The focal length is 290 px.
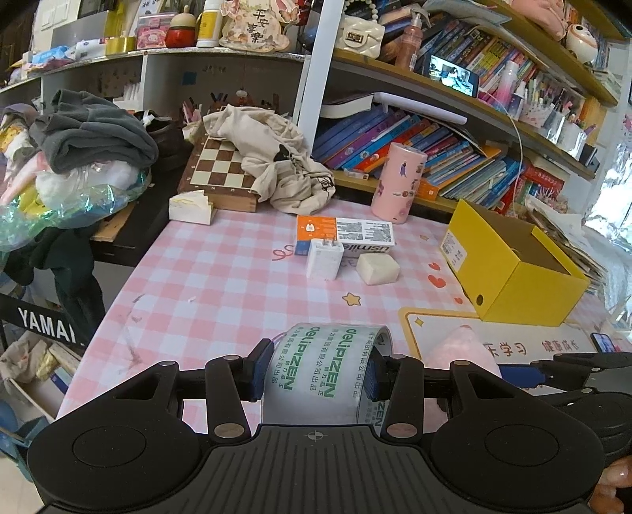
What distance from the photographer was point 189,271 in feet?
1.231

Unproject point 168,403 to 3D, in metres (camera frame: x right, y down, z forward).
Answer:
(-0.042, 0.037, 0.070)

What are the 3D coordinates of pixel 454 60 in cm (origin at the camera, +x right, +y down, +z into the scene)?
(34.5, -53.4, 53.7)

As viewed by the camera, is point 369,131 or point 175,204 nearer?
point 175,204

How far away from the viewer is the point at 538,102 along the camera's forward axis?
522 millimetres

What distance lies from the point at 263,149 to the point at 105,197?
0.945 feet

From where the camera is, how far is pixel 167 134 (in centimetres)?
45.6

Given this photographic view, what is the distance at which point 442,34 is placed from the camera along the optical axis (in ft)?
1.629

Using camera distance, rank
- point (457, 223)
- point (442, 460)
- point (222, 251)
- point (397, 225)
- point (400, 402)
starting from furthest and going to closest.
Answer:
point (397, 225) → point (457, 223) → point (222, 251) → point (400, 402) → point (442, 460)

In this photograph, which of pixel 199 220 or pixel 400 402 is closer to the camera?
pixel 400 402

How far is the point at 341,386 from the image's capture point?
0.111 m

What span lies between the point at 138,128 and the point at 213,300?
0.316m

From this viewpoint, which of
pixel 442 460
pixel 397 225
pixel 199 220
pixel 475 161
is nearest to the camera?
pixel 442 460

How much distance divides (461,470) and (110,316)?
0.360 metres

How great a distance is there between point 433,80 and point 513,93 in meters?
0.254

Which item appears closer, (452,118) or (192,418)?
(192,418)

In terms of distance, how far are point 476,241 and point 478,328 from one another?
0.153 m

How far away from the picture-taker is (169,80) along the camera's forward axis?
24.98 inches

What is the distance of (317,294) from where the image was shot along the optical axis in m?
0.393

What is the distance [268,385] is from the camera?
11.8 centimetres

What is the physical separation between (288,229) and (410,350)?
0.291 metres

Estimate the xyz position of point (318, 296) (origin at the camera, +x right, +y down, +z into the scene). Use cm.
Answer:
(0.2, 3.0, 38.9)

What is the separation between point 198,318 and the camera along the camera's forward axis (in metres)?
0.316
